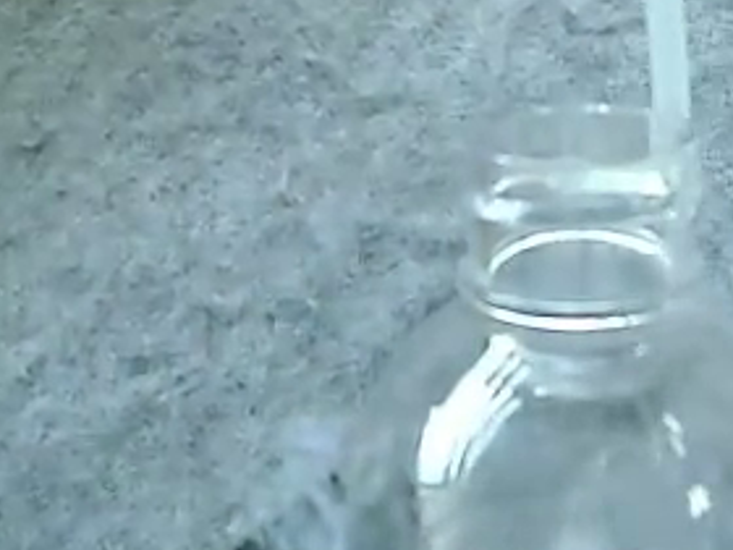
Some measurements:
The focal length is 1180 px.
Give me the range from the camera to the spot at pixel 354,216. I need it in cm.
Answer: About 26.5 centimeters.
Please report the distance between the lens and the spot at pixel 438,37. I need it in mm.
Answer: About 297 millimeters.
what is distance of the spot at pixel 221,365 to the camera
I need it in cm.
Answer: About 24.7 centimeters.
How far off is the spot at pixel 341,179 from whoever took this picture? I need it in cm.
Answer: About 27.3 centimeters.
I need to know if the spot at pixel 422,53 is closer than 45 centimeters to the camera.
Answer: Yes.
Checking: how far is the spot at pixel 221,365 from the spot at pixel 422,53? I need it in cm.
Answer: About 9.8 centimeters.
